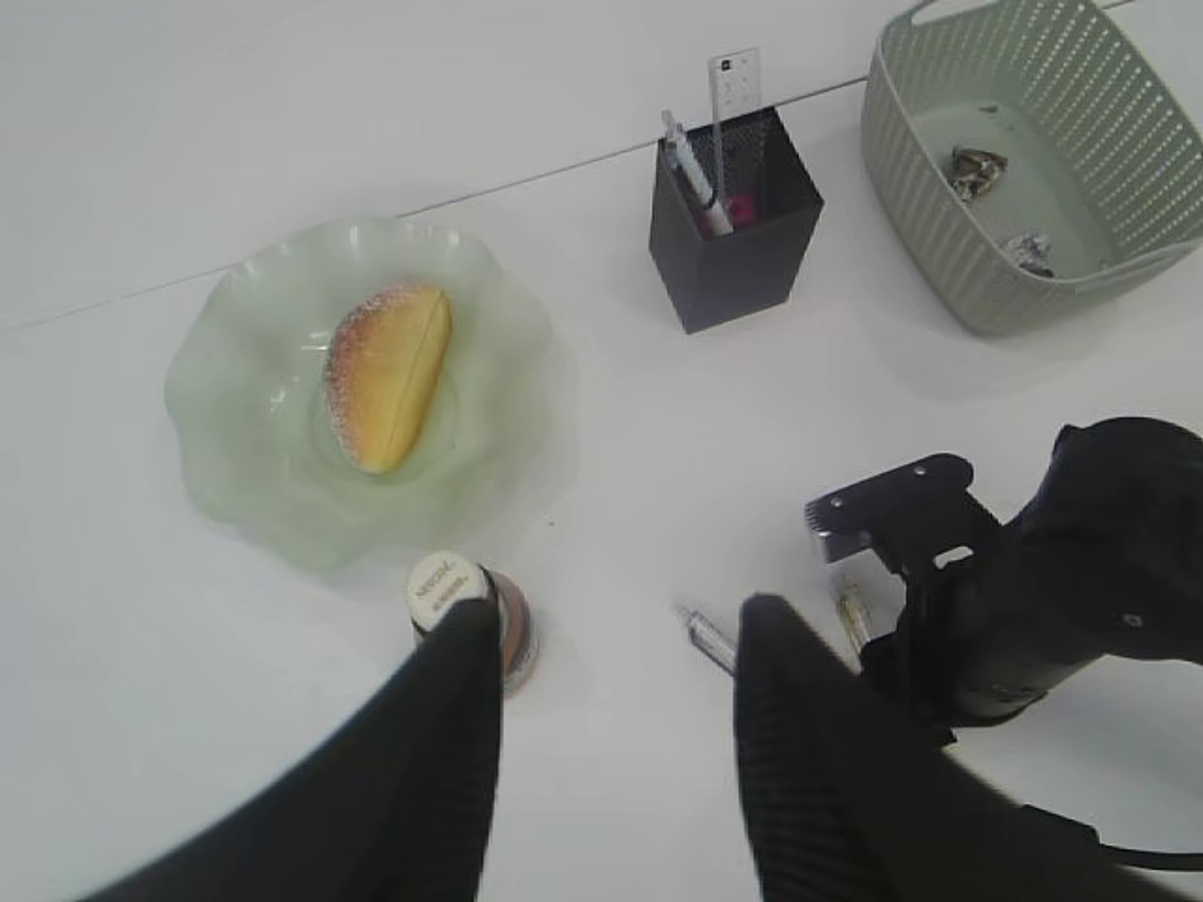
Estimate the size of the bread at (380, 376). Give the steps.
Physical size ≈ 10.8 cm
Endpoints: (358, 466), (403, 287)
Size in the image = √((403 - 358)² + (466 - 287)²) = 185 px
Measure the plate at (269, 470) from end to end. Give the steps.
Physical size ≈ 21.0 cm
Endpoints: (175, 428), (546, 350)
Size in the image = √((546 - 175)² + (428 - 350)²) = 379 px
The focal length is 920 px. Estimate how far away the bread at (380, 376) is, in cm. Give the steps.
Depth = focal length × physical size / size in the image = 920 × 10.8 / 185 = 53.7 cm
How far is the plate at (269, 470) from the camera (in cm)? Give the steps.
Depth = focal length × physical size / size in the image = 920 × 21.0 / 379 = 51.0 cm
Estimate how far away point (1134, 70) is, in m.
0.574
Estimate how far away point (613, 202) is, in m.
0.637
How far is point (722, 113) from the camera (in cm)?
52.7
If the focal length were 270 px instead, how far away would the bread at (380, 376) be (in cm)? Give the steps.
Depth = focal length × physical size / size in the image = 270 × 10.8 / 185 = 15.8 cm
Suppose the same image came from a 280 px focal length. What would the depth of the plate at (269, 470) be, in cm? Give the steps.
Depth = focal length × physical size / size in the image = 280 × 21.0 / 379 = 15.5 cm
